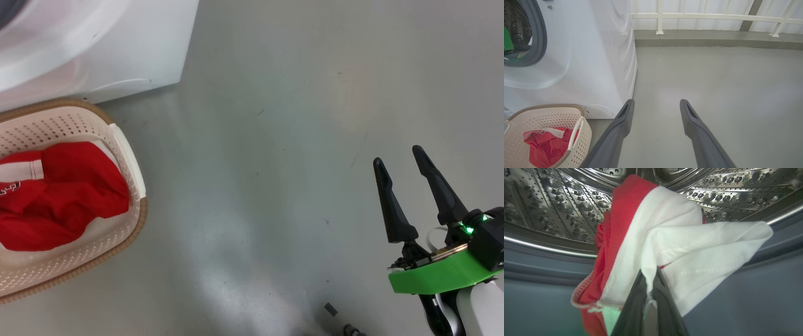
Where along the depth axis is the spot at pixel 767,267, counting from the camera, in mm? 186 mm
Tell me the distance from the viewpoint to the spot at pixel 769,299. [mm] 179 mm
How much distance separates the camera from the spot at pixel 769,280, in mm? 183 mm
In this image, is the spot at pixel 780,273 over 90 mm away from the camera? Yes
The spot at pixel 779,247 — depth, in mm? 173 mm
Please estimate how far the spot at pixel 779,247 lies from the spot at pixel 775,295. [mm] 78 mm
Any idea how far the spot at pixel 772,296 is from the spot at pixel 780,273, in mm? 39 mm
